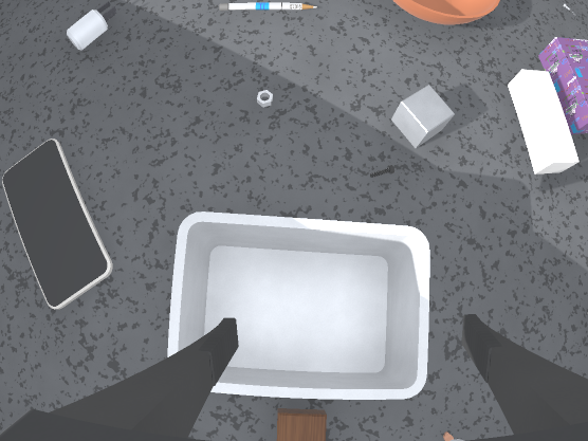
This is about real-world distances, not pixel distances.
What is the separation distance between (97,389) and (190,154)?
0.21 metres

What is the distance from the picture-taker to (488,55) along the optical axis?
38.2 cm

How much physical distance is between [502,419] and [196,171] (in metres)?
0.34

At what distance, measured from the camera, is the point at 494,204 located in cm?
34.2

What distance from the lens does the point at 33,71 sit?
0.36 m

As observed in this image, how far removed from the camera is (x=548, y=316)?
0.32m

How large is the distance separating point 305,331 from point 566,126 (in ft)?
1.01

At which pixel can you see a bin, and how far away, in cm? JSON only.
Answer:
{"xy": [306, 304], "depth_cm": 31.4}

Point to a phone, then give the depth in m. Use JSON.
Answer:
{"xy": [55, 225], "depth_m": 0.317}

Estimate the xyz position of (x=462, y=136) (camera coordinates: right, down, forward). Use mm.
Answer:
(156, -79, 357)

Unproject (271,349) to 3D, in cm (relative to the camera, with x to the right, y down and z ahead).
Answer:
(-1.8, 9.8, 30.5)

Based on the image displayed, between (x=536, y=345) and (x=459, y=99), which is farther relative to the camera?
(x=459, y=99)

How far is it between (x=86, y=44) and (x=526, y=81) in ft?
1.44

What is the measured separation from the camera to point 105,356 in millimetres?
302

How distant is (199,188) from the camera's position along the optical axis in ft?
1.10

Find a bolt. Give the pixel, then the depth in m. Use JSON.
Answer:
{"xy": [383, 171], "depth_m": 0.339}

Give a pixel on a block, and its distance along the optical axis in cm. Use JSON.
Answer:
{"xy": [301, 427], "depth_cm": 27.6}

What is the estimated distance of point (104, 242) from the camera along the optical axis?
0.32 meters

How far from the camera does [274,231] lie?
0.26 metres

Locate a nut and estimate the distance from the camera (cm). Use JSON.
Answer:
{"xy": [264, 102], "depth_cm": 35.0}
